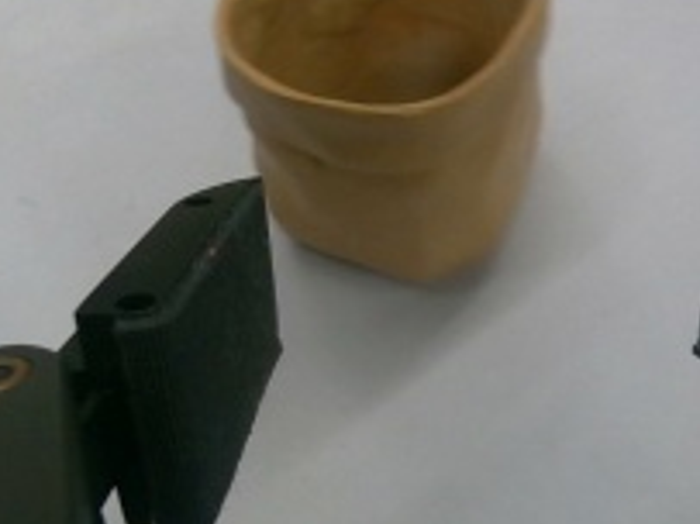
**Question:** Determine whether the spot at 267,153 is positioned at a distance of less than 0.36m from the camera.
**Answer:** Yes

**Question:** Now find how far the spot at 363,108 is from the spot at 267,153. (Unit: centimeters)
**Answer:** 4.0cm

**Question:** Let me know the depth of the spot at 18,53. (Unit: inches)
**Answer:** 10.6in

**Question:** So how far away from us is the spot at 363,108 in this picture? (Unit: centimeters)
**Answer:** 14.3cm

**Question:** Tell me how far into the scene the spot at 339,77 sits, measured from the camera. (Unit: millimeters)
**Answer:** 220mm

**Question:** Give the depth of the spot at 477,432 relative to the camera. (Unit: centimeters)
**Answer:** 18.8cm

